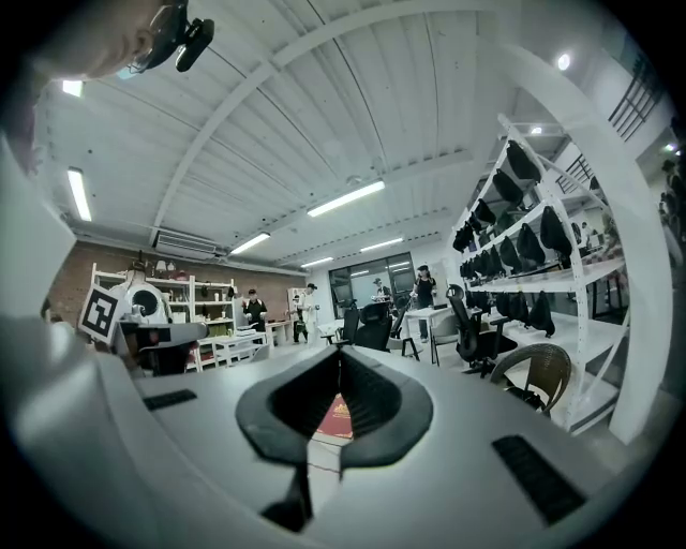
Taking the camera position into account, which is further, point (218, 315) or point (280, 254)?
point (280, 254)

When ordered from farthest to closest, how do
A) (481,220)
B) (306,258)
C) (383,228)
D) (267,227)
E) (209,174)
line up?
(306,258) > (383,228) > (267,227) > (209,174) > (481,220)

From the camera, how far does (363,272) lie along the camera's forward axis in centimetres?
464.2

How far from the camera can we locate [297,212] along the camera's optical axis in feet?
9.39

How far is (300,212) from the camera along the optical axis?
283.5 centimetres

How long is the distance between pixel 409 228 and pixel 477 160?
7.624 ft

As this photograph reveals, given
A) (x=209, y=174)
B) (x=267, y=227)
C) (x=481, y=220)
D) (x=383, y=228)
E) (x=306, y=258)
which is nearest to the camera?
(x=481, y=220)

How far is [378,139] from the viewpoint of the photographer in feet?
5.27

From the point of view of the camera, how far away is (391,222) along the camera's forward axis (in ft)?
12.83

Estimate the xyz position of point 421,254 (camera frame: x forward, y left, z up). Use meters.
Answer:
(4.446, -2.329, 0.416)

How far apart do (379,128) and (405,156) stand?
2.046ft

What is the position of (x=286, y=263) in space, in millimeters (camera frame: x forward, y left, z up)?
(4894, 1740, 175)

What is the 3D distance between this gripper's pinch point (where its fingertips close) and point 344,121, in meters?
2.01

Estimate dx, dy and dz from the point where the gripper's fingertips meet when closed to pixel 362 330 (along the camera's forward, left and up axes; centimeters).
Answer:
(99.5, -15.3, -38.9)

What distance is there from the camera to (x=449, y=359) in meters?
1.99

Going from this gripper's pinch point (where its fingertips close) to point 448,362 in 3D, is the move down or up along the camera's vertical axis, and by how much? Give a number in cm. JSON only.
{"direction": "down", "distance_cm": 131.7}

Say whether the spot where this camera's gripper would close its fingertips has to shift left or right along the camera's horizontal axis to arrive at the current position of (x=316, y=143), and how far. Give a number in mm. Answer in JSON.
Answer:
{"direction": "left", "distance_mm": 286}

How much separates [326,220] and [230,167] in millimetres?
2082

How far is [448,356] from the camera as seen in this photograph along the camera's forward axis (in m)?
2.10

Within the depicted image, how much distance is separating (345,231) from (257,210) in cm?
216.4

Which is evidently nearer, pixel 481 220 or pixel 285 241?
pixel 481 220

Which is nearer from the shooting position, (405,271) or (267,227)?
(267,227)

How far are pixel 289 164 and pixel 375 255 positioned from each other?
3.39 m

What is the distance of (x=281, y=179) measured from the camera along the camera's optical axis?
2036 millimetres

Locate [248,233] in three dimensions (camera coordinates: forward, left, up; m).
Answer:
(3.282, 2.112, 0.799)

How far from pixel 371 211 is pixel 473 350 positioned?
2959 mm

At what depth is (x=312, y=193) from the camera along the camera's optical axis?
2466 millimetres
